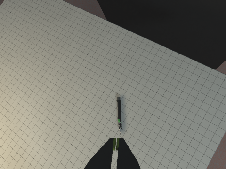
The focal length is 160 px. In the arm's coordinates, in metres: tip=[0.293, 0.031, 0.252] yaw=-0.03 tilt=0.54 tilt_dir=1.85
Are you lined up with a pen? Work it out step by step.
Pen: pixel (119, 114)
Where the gripper would land: (140, 128)
Error right in the image: about -0.053 m
Error up in the image: about 0.035 m
Image right, in the arm's axes = (cos(yaw), sin(yaw)) = (cos(-0.03), sin(-0.03)) = (1.000, -0.030)
Image up, in the arm's axes = (-sin(yaw), cos(yaw)) = (0.030, 1.000)
Move = error right * image right + error up * image up = -0.053 * (1.000, -0.030) + 0.035 * (0.030, 1.000) = (-0.052, 0.037) m
Target = tip + move = (0.293, 0.031) + (-0.052, 0.037) = (0.241, 0.068) m
Distance to move = sqrt((-0.052)^2 + 0.037^2) = 0.064 m
Lined up (within 0.02 m)? 0.064 >= 0.02, so no
